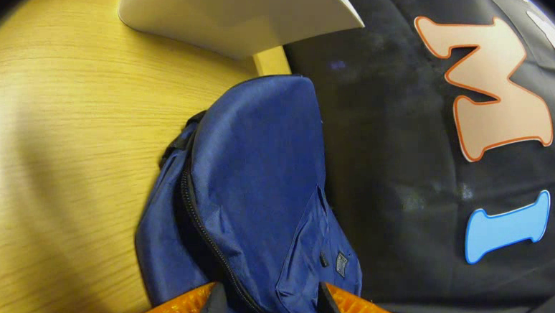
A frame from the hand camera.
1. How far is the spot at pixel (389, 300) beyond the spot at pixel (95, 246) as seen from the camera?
about 37.8 cm
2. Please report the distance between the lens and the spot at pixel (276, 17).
about 17.2 cm
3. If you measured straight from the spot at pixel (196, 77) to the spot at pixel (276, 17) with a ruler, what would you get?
about 9.7 cm
